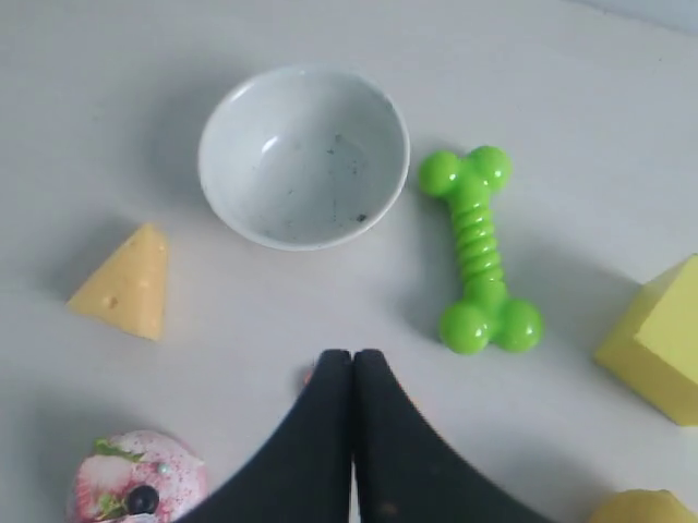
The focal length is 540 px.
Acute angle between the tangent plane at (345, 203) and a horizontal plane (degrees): 7
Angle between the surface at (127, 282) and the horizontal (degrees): 6
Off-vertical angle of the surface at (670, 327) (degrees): 88
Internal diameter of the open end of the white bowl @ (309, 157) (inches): 4.6
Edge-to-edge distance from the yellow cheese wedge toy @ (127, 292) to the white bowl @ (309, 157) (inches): 1.7
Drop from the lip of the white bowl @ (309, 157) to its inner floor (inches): 1.9
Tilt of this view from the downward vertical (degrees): 18
